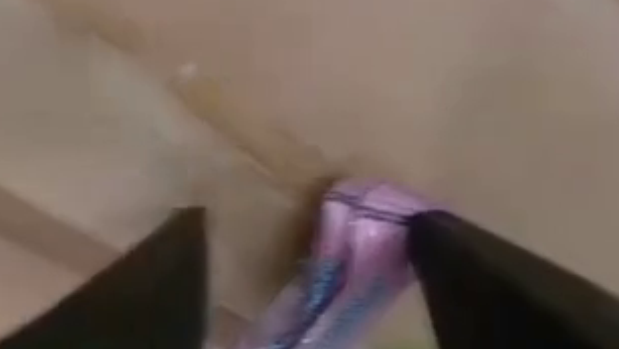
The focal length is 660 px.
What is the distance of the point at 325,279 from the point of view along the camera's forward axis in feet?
0.34

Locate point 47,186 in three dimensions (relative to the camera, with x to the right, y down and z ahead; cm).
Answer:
(-3.9, 0.2, 9.6)

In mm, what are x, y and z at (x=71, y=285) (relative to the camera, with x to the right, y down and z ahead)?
(-42, 19, 114)

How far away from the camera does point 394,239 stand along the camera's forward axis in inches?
4.00

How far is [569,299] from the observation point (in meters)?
0.08

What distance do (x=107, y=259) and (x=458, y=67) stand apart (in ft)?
0.21

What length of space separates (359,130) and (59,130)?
0.04m

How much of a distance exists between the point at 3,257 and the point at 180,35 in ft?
0.18

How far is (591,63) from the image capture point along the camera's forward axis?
81 millimetres

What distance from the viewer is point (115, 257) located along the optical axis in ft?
0.35

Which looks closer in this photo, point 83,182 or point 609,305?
point 609,305

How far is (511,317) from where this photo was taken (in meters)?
0.08

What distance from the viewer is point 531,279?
8.0 centimetres

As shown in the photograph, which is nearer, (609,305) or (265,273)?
(609,305)

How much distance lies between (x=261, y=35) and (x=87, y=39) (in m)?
0.02

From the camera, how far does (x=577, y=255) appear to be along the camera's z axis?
0.353 feet

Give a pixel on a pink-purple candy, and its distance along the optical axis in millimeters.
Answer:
[335, 285], 106 millimeters
